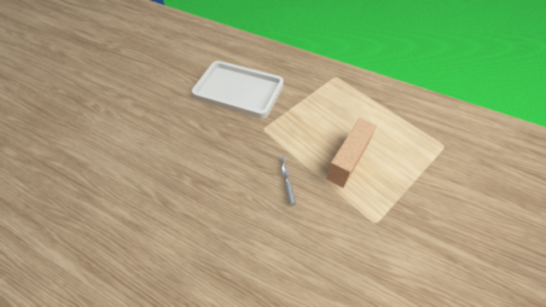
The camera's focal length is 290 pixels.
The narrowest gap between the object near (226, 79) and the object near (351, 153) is 156 mm.
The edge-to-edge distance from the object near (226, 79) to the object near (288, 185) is 98 mm.
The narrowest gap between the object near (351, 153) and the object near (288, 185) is 58 mm.
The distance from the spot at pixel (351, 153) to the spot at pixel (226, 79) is 315 mm.
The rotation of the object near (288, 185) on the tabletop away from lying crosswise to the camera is 80 deg.
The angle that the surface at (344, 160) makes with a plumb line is 90 deg.
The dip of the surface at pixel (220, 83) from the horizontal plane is 0 deg.
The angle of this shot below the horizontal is 56 deg.
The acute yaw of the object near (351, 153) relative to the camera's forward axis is 33 deg.
